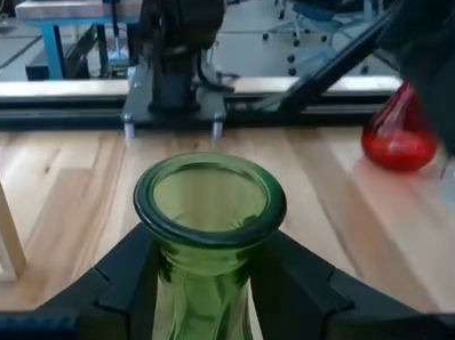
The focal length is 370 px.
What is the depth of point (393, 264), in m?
0.27
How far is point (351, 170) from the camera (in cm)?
37.9
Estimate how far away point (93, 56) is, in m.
2.34
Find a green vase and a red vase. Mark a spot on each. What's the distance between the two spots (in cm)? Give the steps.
Green vase: pixel (208, 196), depth ≈ 10.8 cm
Red vase: pixel (398, 138), depth ≈ 36.3 cm
Offset across the image ≈ 21.6 cm
Depth offset = 36.3 - 10.8 = 25.5 cm
Total distance = sqrt(offset across the image^2 + depth offset^2) = sqrt(21.6^2 + 25.5^2) = 33.4 cm
